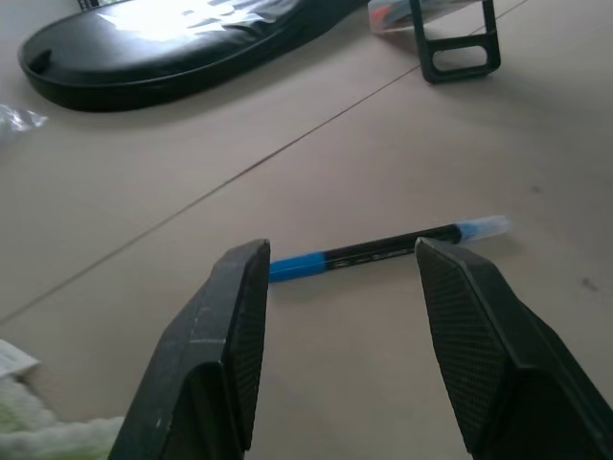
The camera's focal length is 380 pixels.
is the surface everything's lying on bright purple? no, it's a dull beige or tan
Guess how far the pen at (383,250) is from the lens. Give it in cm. 20.1 cm
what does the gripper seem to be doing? getting ready to grab the pen
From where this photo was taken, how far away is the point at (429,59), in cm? 33.2 cm
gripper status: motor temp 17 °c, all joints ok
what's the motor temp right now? the motor temp is 17 °c.
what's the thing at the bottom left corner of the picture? a pale green and white fuzzy cloth
